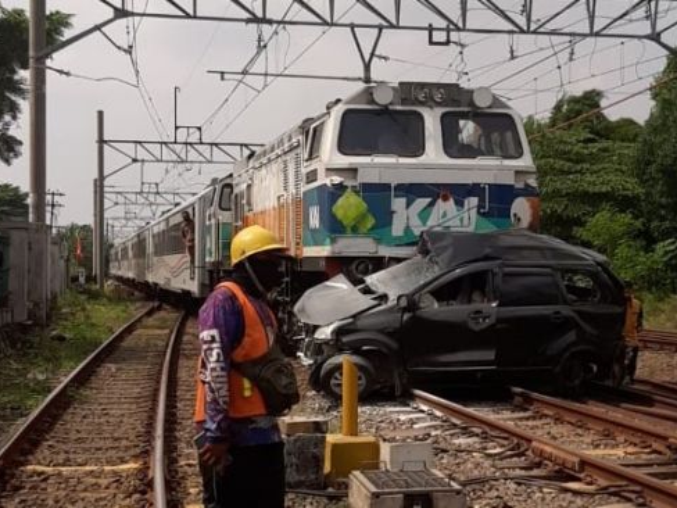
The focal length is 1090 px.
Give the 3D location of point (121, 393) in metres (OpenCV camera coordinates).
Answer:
(-2.65, 1.70, 13.39)

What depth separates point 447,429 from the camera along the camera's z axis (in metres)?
9.67

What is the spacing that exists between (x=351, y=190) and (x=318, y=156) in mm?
876

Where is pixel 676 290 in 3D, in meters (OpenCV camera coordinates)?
(8.17, 0.89, 26.03)

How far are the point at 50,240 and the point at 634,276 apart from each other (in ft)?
47.9

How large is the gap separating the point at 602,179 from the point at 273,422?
110 feet

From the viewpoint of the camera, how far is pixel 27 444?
958cm

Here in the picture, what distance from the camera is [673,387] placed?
1242 cm

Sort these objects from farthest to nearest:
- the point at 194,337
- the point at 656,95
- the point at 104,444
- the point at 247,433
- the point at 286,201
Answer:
the point at 656,95, the point at 194,337, the point at 286,201, the point at 104,444, the point at 247,433

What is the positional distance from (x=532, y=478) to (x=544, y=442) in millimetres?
798

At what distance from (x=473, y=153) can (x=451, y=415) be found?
443 cm

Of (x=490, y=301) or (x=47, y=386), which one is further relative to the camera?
(x=47, y=386)

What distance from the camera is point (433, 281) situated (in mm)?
11206

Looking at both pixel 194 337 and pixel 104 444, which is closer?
pixel 104 444

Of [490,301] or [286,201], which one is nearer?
[490,301]

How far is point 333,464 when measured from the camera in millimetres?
7537

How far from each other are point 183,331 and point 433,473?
57.3ft

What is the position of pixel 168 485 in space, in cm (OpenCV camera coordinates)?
(-119, 162, 766)

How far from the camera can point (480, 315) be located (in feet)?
36.5

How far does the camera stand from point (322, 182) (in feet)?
43.2

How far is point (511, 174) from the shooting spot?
13.4m

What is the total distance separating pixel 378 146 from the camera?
1339 centimetres

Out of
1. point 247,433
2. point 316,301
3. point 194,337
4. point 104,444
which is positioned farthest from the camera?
point 194,337
